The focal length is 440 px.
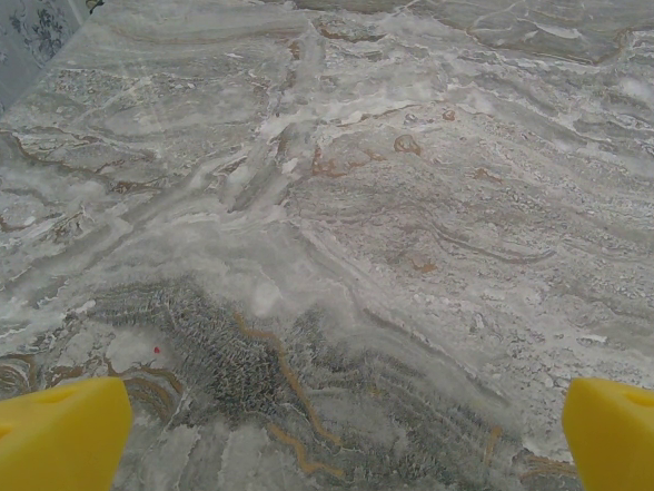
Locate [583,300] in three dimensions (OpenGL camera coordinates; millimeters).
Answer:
(100, -21, -167)

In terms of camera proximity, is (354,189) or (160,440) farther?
(354,189)

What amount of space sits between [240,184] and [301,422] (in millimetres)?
117

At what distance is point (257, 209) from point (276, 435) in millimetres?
101

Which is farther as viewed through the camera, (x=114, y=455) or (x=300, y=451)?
(x=300, y=451)

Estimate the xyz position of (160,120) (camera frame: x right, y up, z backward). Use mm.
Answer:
(-95, 71, -249)

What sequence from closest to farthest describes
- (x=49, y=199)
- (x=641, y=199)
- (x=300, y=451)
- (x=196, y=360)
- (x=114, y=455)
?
(x=114, y=455) < (x=300, y=451) < (x=196, y=360) < (x=641, y=199) < (x=49, y=199)

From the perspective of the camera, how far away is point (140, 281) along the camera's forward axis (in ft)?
0.608

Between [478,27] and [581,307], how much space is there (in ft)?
0.701

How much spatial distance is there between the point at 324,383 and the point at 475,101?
0.587 feet

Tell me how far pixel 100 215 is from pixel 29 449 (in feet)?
0.527

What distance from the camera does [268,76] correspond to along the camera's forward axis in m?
0.269

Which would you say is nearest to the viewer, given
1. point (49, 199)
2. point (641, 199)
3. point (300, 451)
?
point (300, 451)

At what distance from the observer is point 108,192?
8.57 inches

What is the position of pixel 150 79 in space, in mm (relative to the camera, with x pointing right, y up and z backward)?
(-111, 104, -274)

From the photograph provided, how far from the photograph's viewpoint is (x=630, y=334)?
158 mm

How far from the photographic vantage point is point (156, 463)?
143 millimetres

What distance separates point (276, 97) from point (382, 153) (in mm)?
78

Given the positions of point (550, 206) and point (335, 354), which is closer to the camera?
point (335, 354)

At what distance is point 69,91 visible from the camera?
271mm

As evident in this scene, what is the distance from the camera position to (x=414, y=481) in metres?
0.135

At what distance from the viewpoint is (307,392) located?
0.504 ft

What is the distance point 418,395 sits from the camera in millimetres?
150
